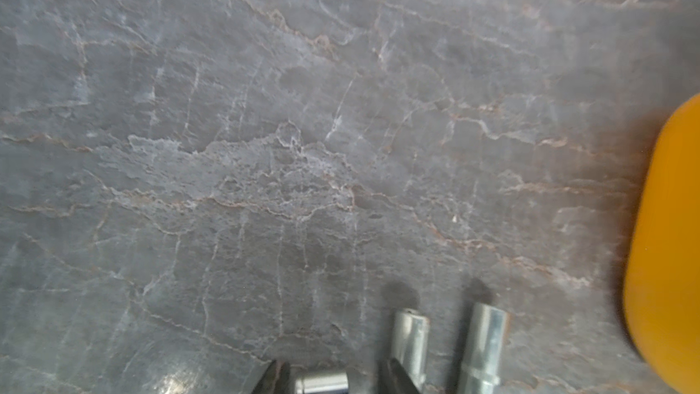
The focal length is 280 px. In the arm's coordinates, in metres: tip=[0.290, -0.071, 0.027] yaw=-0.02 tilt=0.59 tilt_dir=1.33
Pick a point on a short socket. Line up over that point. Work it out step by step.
Short socket: pixel (322, 392)
Spot straight below the gripper: (324, 345)
Gap right in the picture ≈ -0.003 m
Gap up in the picture ≈ -0.013 m
Picture right, in the arm's axes = (cos(yaw), sin(yaw)) = (cos(-0.02), sin(-0.02)) = (1.000, -0.020)
Picture up, in the arm's axes = (-sin(yaw), cos(yaw)) = (0.020, 1.000)
Move = gap right × picture right + gap up × picture up = -0.003 × (1.000, -0.020) + (-0.013) × (0.020, 1.000) = (-0.003, -0.013) m
Target = tip + move = (0.290, -0.071) + (-0.003, -0.013) = (0.287, -0.084) m
Distance to move = √((-0.003)² + (-0.013)²) = 0.013 m
Lined up before the move (within 0.02 m)? 0.013 < 0.02, so yes
